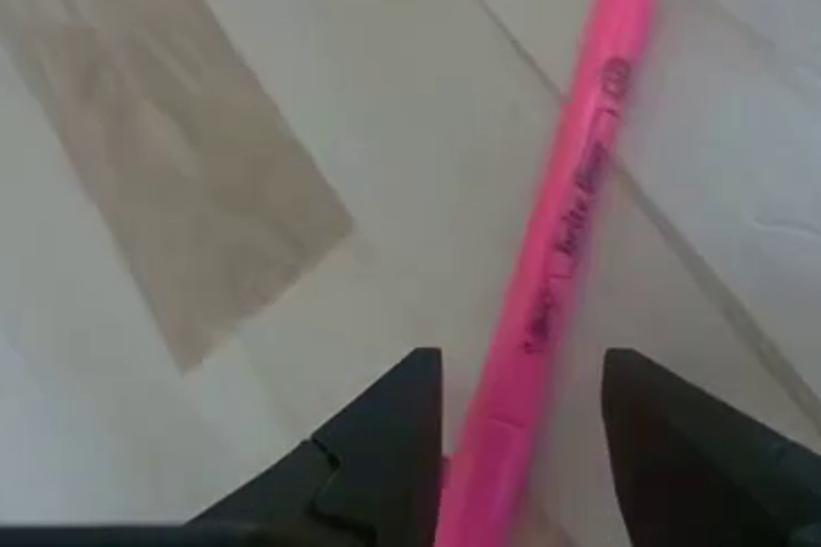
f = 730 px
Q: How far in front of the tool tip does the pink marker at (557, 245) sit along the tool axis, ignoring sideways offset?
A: 17 millimetres
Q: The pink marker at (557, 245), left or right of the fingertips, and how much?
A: 6 millimetres right
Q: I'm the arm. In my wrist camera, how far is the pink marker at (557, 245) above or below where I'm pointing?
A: 15 millimetres up
